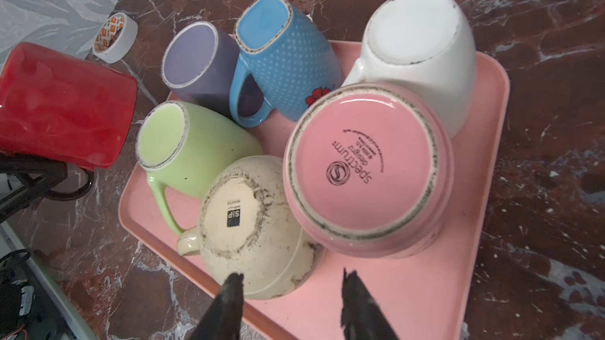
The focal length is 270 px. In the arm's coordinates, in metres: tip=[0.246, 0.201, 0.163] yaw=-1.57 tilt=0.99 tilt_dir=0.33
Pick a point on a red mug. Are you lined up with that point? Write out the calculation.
Red mug: pixel (58, 105)
Where the gripper would land, going straight down: (370, 274)
Offset right in the picture ≈ -0.195 m
Offset up in the picture ≈ 0.115 m
Picture right, in the arm's axes = (cos(yaw), sin(yaw)) = (cos(-1.57), sin(-1.57)) = (0.001, -1.000)
Picture up, in the arm's axes = (-sin(yaw), cos(yaw)) = (1.000, 0.001)
Move = offset right × picture right + offset up × picture up = -0.195 × (0.001, -1.000) + 0.115 × (1.000, 0.001) = (0.115, 0.195) m
Target = tip + move = (0.246, 0.201) + (0.115, 0.195) = (0.361, 0.396) m
Length of the move = √(0.115² + 0.195²) = 0.226 m
Lined up (within 0.02 m)? 0.226 ≥ 0.02, so no
